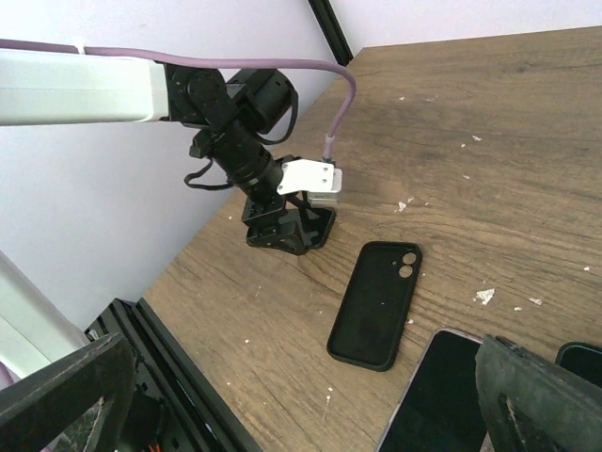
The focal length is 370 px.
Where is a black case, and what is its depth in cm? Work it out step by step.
Position in the image: (376, 301)
Endpoints: (345, 293), (409, 311)
Size in pixels = sqrt((409 - 345)^2 + (311 - 293)^2) = 66 px
Physical size ≈ 7.9 cm
Depth = focal length * physical size / size in pixels = 370 * 7.9 / 66 = 44.3 cm
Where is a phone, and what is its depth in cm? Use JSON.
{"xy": [442, 400], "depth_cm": 31.6}
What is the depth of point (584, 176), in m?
0.39
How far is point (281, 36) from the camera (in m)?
0.76
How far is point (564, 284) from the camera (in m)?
0.33
